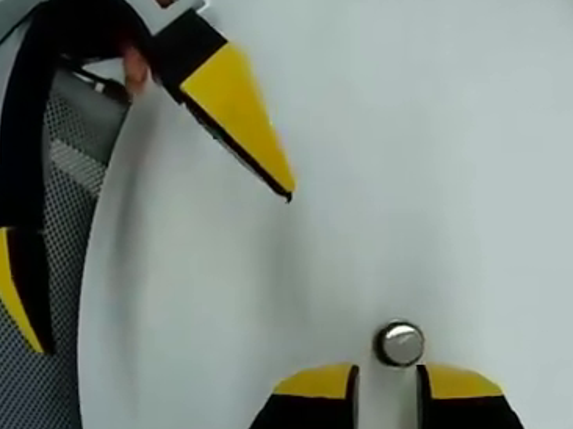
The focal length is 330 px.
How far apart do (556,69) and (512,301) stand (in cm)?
18.9

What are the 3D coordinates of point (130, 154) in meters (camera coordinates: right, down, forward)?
(-0.116, -0.042, 0.220)

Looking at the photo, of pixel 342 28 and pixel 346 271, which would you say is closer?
pixel 346 271

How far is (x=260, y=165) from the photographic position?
0.303 ft

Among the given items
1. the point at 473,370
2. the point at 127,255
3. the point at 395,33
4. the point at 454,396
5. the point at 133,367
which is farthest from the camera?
the point at 395,33

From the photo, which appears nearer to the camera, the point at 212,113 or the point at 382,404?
the point at 212,113

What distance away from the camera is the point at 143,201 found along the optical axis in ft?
0.66

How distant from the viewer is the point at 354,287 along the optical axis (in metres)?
0.15

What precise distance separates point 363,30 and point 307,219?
0.507 feet

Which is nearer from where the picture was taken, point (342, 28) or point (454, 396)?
point (454, 396)

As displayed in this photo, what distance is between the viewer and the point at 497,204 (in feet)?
0.49

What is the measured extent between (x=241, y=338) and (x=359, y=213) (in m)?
0.09

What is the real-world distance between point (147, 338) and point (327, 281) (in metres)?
0.11

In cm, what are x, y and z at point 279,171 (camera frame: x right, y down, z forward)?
(-0.2, -1.2, 9.3)

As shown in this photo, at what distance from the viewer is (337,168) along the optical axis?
17.8 cm

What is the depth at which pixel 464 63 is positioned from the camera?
18.9cm

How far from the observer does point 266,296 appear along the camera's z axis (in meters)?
0.16

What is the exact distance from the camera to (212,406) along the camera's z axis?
14.6 cm

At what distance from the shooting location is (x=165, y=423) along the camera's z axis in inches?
5.82

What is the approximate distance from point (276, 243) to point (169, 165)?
0.304 ft

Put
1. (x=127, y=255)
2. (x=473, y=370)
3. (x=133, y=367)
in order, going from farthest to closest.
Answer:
1. (x=127, y=255)
2. (x=133, y=367)
3. (x=473, y=370)

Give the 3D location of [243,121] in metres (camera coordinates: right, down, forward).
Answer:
(-0.013, -0.026, 0.092)
